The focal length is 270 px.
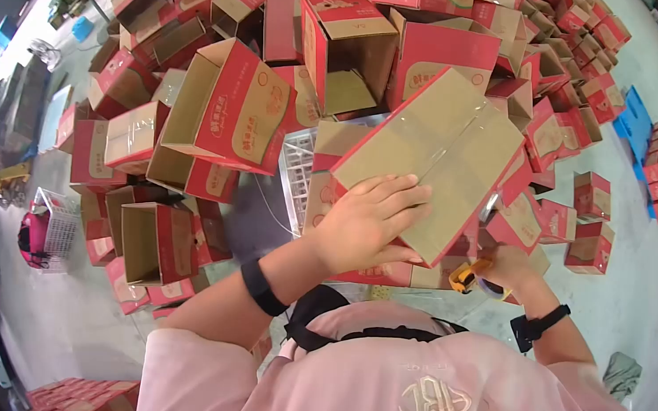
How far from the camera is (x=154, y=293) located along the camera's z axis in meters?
1.059

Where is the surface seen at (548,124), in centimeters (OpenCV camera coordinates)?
(101.9, -36.7, 91.7)

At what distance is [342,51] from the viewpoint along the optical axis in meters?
0.872

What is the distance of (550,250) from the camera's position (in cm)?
138.1

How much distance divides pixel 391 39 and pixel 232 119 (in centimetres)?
42.9

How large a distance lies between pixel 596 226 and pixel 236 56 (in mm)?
1958

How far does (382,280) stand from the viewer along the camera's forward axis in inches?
23.33

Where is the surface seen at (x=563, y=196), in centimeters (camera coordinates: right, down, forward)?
(162.1, -2.7, 137.0)

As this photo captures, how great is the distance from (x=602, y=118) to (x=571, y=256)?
3.124 feet

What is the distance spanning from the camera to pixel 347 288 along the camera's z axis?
130.3 cm

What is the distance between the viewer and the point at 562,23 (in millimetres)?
1126

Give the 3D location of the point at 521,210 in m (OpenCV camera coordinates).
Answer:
(0.769, 0.035, 0.894)

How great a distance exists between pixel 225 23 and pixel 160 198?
0.817 meters

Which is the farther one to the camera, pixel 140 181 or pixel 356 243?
pixel 140 181

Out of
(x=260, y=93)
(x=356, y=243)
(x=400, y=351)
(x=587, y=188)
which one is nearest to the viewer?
(x=400, y=351)

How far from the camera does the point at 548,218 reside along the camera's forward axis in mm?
968

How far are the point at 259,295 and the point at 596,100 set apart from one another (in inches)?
82.38

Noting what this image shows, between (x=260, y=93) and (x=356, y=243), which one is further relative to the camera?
(x=260, y=93)

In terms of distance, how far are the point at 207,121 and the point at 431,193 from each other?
0.456 meters

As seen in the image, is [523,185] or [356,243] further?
[523,185]

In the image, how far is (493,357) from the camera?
0.193 m

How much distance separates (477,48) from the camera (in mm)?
514

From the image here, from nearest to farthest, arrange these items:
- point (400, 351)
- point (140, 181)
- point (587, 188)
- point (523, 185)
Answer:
point (400, 351), point (523, 185), point (140, 181), point (587, 188)
